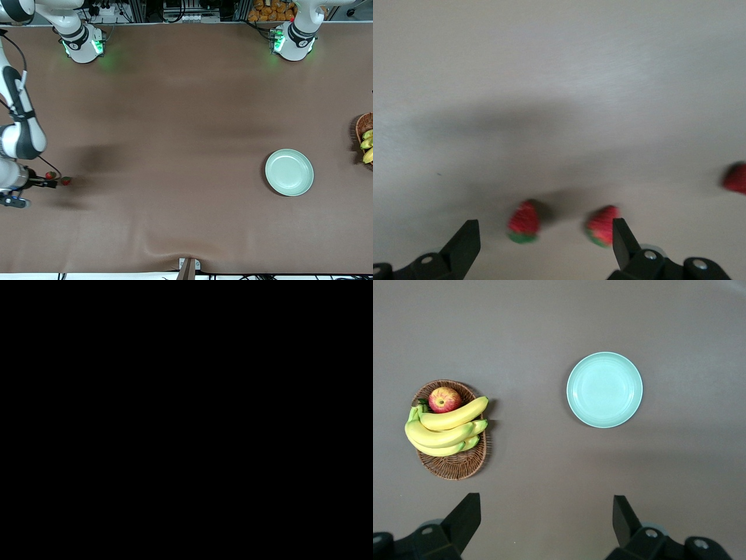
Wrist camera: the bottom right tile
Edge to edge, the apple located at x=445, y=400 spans 0.074 m.
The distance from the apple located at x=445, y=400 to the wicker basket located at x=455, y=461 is 0.191 m.
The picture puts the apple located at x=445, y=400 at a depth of 0.570 m.
